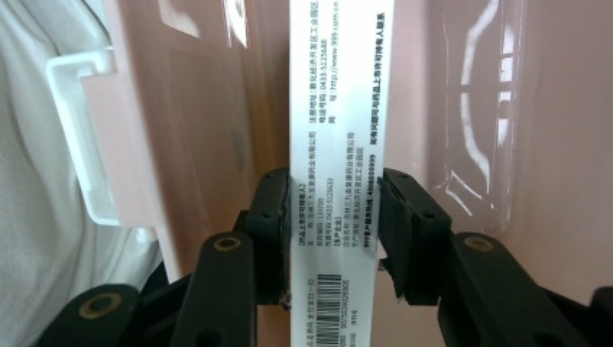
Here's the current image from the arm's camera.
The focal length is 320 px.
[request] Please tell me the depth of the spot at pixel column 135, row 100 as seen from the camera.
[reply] 2.3 inches
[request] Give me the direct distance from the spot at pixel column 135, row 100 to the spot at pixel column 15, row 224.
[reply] 6.7 inches
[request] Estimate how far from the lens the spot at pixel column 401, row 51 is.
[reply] 6.8 inches
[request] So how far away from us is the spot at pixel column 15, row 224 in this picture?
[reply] 6.6 inches
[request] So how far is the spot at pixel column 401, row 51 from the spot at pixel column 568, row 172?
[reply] 5.0 inches
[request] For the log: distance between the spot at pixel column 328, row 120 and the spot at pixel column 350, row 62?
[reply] 0.6 inches
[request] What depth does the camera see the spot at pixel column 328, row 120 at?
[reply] 3.0 inches
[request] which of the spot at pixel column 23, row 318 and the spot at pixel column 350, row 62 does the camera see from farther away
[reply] the spot at pixel column 23, row 318
